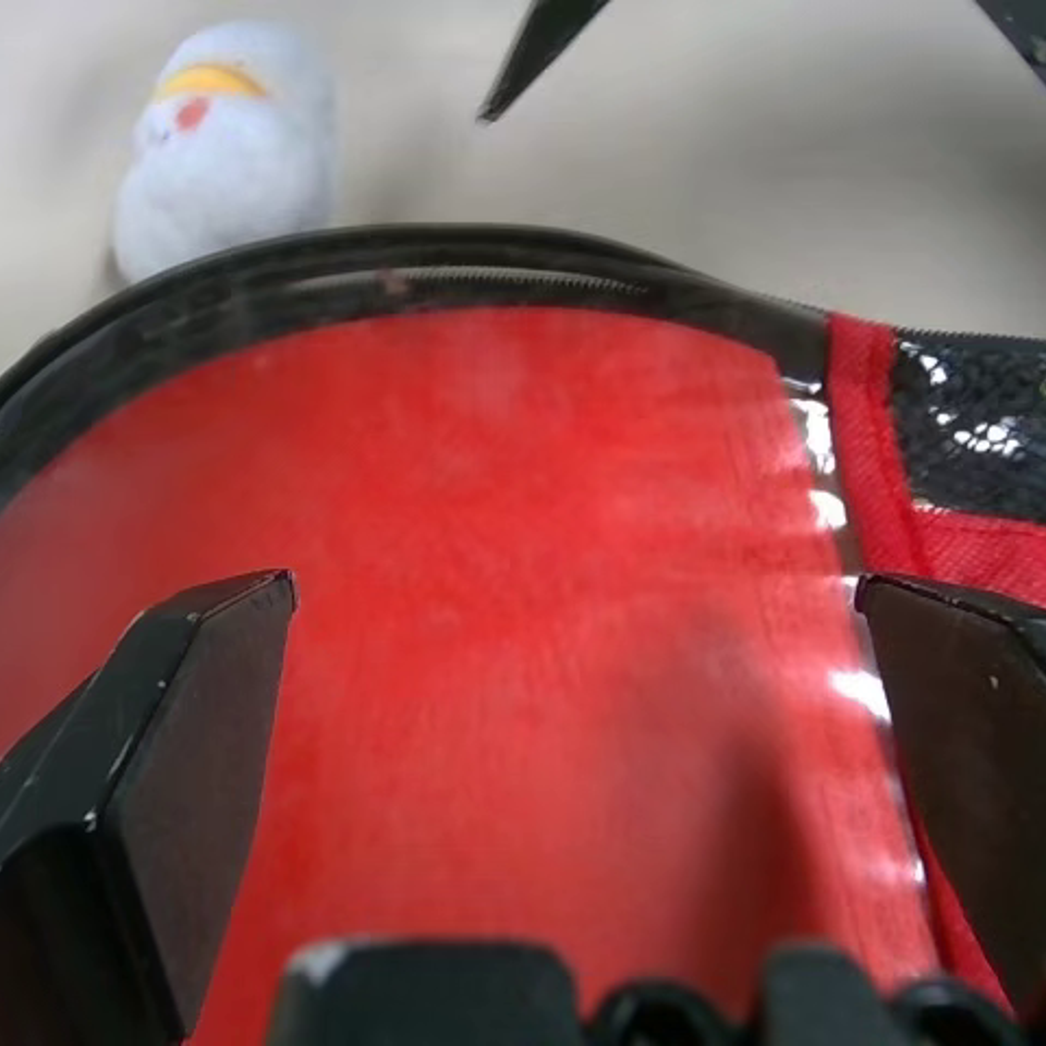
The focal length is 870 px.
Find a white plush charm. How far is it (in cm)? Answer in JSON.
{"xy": [232, 168], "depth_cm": 17.8}
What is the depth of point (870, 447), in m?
0.142
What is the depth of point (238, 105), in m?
0.181
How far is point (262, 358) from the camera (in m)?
0.166
